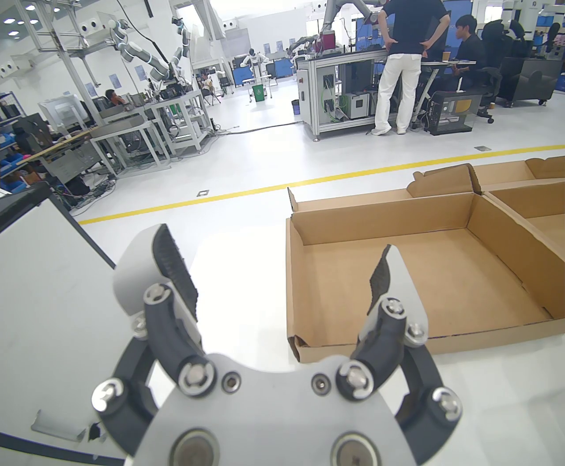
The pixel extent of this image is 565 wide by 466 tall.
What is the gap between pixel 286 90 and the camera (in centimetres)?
532.1

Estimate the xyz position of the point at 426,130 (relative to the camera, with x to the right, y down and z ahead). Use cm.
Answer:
(194.6, -135.9, 261.4)

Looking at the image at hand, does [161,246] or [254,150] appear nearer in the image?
[161,246]

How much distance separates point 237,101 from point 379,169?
4.94m

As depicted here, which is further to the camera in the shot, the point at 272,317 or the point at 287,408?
the point at 272,317

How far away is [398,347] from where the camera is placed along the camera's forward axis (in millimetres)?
71

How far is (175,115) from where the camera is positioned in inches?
134.48

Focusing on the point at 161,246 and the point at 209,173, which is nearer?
the point at 161,246

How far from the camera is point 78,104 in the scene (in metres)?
3.12

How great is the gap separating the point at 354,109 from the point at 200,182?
2.20 metres

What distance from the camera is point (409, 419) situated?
0.06 m

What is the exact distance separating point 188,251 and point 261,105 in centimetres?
455.4

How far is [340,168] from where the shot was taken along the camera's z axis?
2.19m

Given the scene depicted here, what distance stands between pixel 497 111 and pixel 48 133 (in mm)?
6523

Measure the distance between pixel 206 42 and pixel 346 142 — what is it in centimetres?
520.3

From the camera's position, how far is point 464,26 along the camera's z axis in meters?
2.08

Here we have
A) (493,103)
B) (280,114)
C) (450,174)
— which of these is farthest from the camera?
(280,114)

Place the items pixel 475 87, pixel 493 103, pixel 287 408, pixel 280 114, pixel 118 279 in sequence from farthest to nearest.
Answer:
pixel 280 114 > pixel 493 103 > pixel 475 87 > pixel 118 279 > pixel 287 408

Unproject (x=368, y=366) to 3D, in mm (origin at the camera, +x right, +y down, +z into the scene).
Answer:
(29, 41, 64)

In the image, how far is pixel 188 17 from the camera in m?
4.75

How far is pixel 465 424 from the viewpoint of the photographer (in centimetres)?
17.4

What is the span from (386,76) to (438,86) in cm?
98.2

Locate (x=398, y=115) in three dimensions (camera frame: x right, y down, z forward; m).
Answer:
(1.476, -1.439, 2.448)
